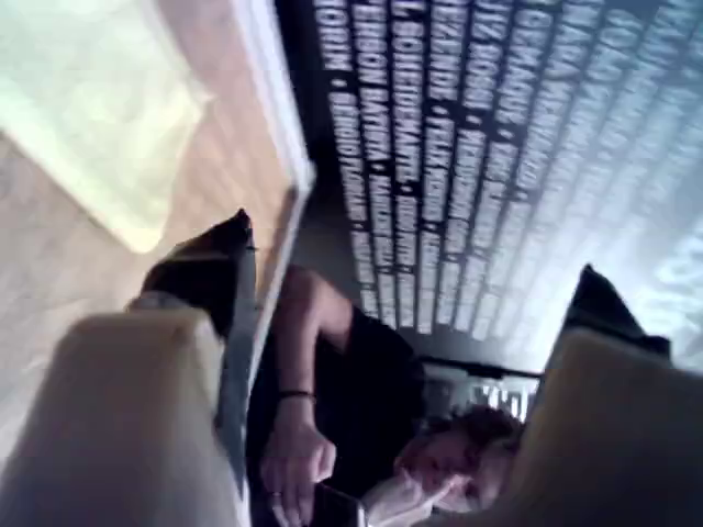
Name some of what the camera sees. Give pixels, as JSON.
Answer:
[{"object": "person", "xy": [352, 407]}]

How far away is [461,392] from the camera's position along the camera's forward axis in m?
1.736
